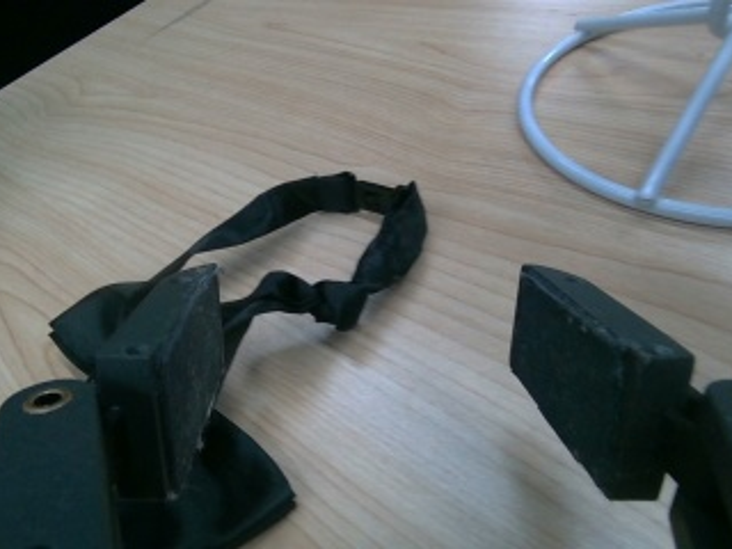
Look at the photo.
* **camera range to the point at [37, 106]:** 31 cm
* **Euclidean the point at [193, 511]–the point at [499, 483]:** 7 cm
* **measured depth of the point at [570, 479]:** 12 cm
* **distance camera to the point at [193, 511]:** 12 cm
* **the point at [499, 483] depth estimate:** 12 cm
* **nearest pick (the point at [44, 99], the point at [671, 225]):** the point at [671, 225]
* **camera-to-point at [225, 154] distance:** 23 cm
